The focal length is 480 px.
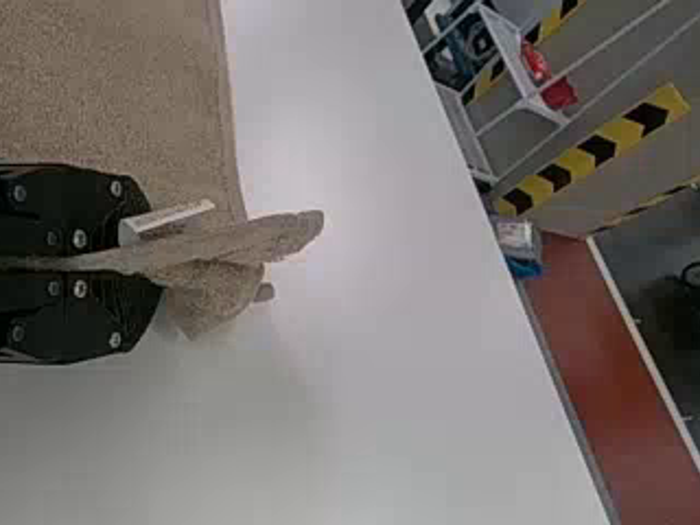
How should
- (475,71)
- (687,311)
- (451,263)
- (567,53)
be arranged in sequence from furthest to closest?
(687,311), (475,71), (567,53), (451,263)

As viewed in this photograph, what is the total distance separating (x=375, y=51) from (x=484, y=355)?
303 mm

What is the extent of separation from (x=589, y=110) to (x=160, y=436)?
214.9 cm

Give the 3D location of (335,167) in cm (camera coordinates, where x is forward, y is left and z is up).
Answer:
(33.9, 1.1, 6.8)

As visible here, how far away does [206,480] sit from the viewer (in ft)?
0.624

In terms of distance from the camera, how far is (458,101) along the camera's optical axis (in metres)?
2.361

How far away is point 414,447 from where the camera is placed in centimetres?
26.3

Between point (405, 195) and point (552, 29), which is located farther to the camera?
point (552, 29)

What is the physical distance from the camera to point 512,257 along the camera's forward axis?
200.0 centimetres

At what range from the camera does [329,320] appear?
0.269 metres

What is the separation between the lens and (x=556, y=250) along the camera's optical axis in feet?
8.184

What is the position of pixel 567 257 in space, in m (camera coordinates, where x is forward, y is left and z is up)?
(2.552, -1.134, 0.030)

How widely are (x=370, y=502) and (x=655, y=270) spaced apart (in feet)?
12.178

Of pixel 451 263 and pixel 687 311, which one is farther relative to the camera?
pixel 687 311

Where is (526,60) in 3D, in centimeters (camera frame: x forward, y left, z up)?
(191.1, -69.3, 80.3)

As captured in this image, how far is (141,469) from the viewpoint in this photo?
177mm

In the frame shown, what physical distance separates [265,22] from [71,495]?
0.346 m

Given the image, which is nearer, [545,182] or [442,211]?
[442,211]

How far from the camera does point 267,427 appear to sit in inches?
8.52

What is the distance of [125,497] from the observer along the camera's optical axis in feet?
0.558

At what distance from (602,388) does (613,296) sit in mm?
727

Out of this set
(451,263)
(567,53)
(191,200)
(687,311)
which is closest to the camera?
(191,200)

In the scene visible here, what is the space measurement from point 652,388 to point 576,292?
603 mm
